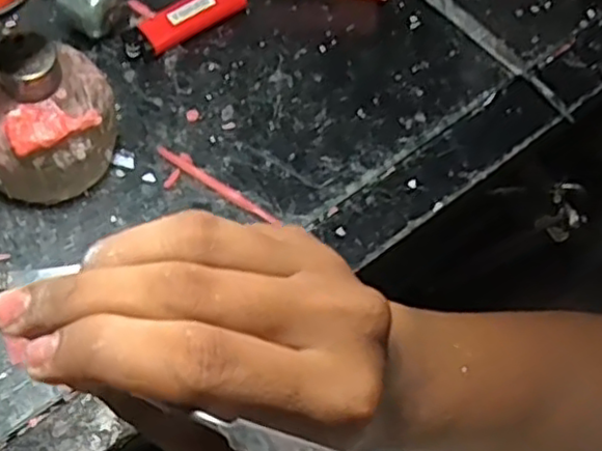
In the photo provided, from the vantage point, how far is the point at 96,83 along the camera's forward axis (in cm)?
34.3

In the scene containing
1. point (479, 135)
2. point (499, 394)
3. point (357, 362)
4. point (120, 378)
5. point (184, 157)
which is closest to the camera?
point (120, 378)

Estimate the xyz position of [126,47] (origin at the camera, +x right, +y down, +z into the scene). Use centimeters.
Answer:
(-10.2, -10.1, 41.2)

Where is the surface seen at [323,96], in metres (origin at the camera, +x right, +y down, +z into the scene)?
(0.010, -0.071, 0.421)

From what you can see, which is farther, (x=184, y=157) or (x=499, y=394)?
(x=184, y=157)

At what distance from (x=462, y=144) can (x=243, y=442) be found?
294 millimetres

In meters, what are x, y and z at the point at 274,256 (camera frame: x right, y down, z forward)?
(-0.008, 0.009, 0.200)

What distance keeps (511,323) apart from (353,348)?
0.155m

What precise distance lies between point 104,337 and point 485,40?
13.96 inches

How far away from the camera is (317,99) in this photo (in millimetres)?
419

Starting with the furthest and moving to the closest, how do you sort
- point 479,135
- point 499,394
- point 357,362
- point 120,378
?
point 479,135, point 499,394, point 357,362, point 120,378

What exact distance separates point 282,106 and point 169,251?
0.785ft

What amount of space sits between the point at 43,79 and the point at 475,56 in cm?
25.7

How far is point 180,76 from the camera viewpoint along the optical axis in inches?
16.27

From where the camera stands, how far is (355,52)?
0.443m

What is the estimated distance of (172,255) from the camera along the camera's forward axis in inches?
7.35

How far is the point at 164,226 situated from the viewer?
0.191 meters

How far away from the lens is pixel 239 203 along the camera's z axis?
0.375m

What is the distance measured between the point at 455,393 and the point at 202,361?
148 mm

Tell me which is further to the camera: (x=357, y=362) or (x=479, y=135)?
(x=479, y=135)

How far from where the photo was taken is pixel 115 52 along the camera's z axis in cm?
41.3

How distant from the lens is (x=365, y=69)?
1.432 ft

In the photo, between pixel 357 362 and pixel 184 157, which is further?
pixel 184 157
